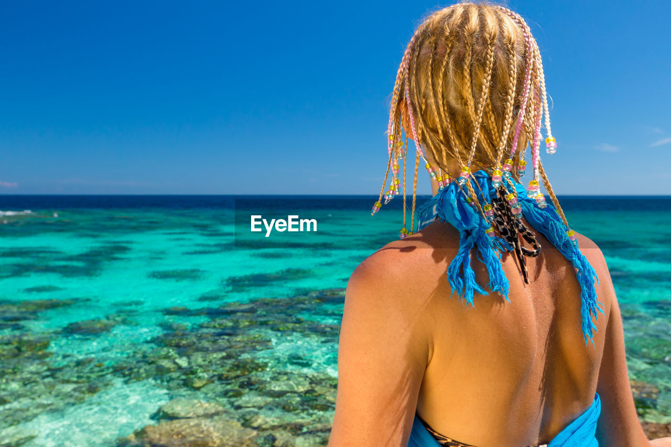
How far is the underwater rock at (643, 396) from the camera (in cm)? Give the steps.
Endpoints: (638, 380), (638, 409)
Real span ≈ 24.3 cm
Apparent span = 409 - 380 = 29 px
Focal length ≈ 420 px
Depth = focal length · real span / apparent span = 420 · 24.3 / 29 = 351.9 cm
